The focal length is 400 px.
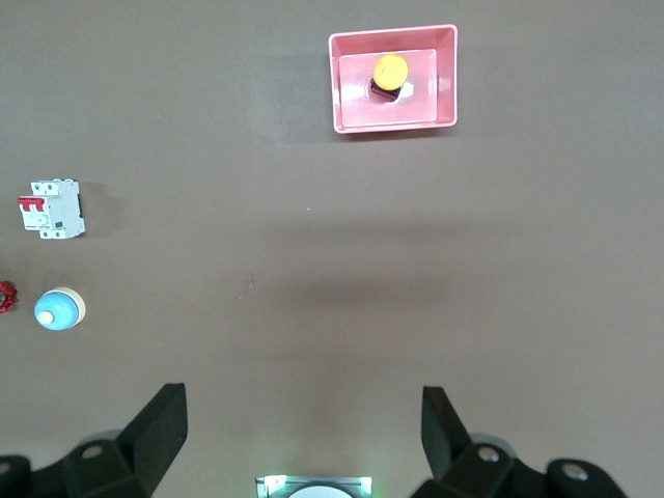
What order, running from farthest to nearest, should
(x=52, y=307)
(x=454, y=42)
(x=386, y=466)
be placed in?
(x=386, y=466) → (x=52, y=307) → (x=454, y=42)

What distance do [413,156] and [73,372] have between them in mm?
628

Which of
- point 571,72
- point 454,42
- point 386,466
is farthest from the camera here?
point 386,466

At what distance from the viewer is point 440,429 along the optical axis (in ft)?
0.394

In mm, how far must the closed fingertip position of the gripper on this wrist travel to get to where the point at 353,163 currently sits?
425

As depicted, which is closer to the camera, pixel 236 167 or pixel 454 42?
pixel 454 42

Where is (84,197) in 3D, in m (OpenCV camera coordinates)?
(-0.358, -0.076, 0.570)

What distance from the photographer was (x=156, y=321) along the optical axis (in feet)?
2.013

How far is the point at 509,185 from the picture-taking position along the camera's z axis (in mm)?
547

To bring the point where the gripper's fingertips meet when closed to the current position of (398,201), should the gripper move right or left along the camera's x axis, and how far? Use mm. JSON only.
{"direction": "right", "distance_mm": 100}

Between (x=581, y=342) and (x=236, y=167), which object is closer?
(x=236, y=167)

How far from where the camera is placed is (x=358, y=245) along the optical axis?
57.4 centimetres

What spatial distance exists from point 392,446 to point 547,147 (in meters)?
0.510

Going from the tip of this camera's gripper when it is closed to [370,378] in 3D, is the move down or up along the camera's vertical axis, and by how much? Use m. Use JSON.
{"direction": "down", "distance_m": 0.139}

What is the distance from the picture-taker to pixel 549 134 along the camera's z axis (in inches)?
20.85

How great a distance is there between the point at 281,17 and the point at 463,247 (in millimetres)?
390

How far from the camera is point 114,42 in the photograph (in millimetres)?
519

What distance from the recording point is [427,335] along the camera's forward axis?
1.981 feet

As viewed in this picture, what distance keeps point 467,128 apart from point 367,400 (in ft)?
1.418

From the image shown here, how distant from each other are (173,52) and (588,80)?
1.769ft

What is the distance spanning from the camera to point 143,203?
0.570 meters

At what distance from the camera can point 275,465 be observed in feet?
2.200

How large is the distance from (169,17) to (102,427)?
0.642 meters

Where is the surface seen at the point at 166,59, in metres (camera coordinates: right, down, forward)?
(-0.221, -0.251, 0.523)

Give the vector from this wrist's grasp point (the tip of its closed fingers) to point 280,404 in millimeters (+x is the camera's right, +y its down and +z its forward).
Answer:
(-76, 186, 477)

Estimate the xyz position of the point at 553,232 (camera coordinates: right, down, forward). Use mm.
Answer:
(308, -25, 561)

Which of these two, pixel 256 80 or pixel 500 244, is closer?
pixel 256 80
